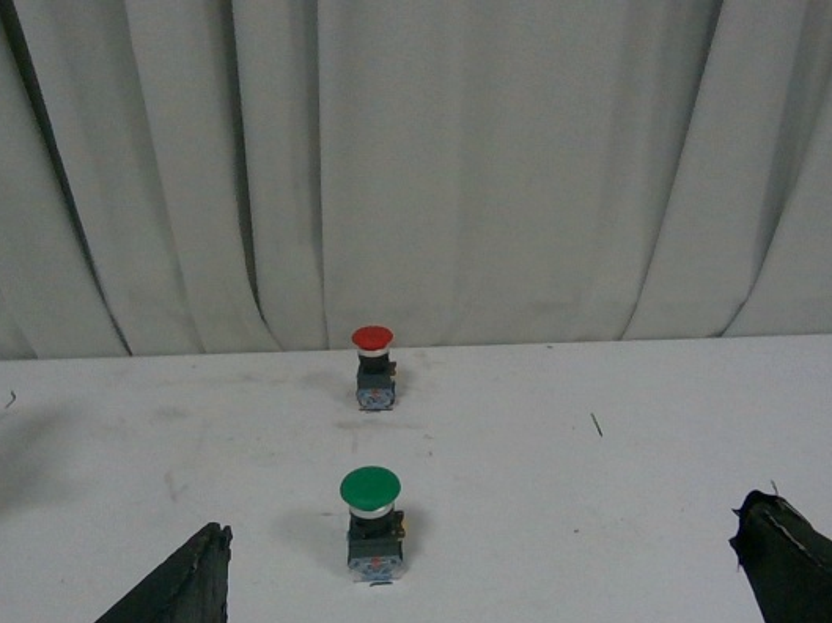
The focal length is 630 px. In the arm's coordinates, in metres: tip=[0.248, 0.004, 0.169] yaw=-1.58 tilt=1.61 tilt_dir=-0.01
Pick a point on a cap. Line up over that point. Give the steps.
Cap: at (371, 488)
Spot straight below the gripper: below the image
Error right in the image: about -0.037 m
Error up in the image: about 0.236 m
Image right, in the arm's axes = (cos(yaw), sin(yaw)) = (cos(-1.58), sin(-1.58)) = (-0.009, -1.000)
Image up, in the arm's axes = (-sin(yaw), cos(yaw)) = (1.000, -0.009)
Move = error right * image right + error up * image up = -0.037 * (-0.009, -1.000) + 0.236 * (1.000, -0.009) = (0.236, 0.035) m
Target = tip + move = (0.248, 0.004) + (0.236, 0.035) = (0.484, 0.039) m
Distance to move = sqrt(0.236^2 + 0.035^2) = 0.239 m
Lined up to begin with (within 0.02 m)? 0.239 >= 0.02, so no
